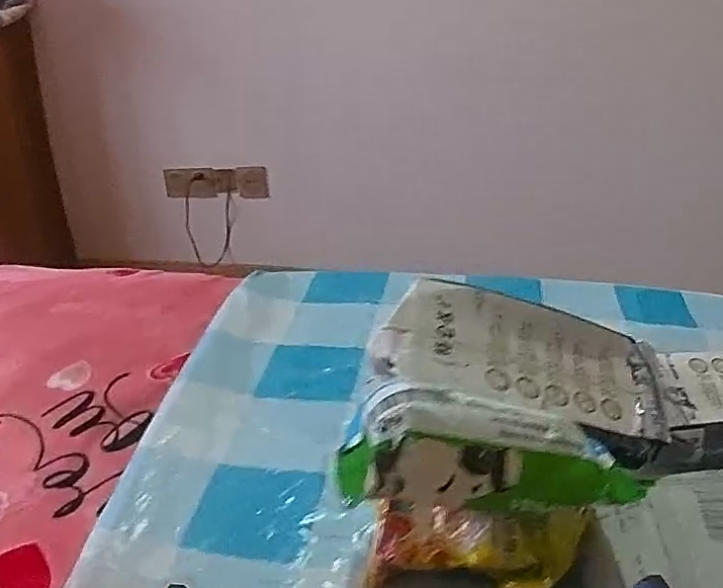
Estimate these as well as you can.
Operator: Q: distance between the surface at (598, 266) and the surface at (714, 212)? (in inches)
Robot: 13 in
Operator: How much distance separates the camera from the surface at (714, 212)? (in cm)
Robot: 128 cm
